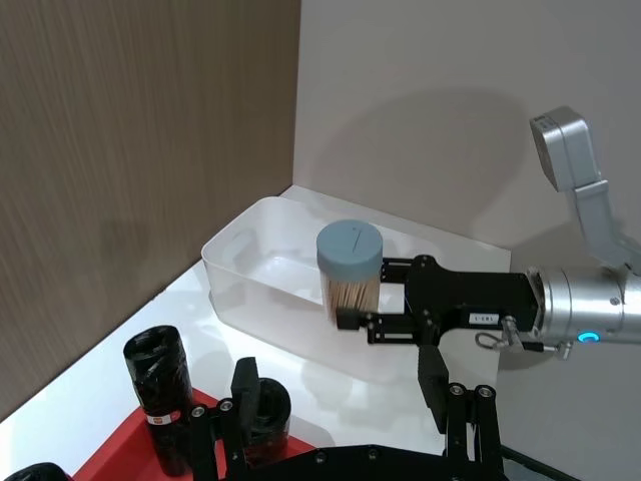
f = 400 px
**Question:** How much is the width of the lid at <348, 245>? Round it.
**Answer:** approximately 5 centimeters

